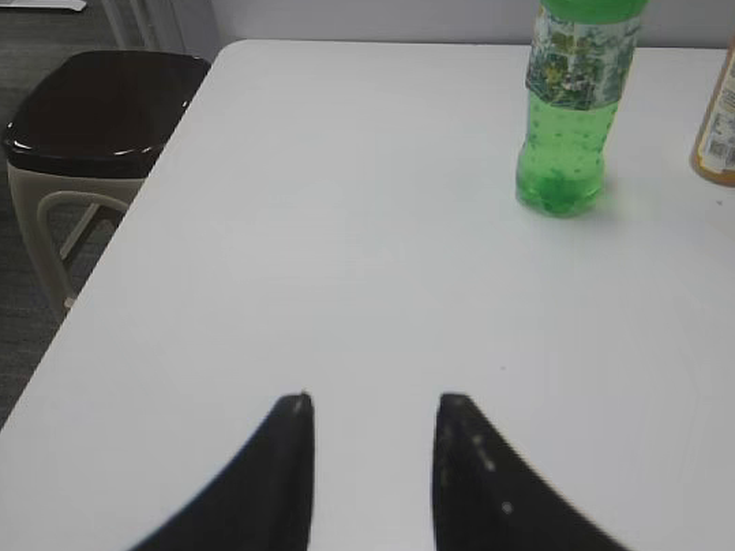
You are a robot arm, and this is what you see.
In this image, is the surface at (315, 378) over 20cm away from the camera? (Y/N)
Y.
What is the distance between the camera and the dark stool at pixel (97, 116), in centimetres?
87.2
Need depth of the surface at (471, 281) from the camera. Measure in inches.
17.4
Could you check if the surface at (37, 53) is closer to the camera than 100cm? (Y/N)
N.
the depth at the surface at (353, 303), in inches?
17.0
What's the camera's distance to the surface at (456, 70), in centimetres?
61.3
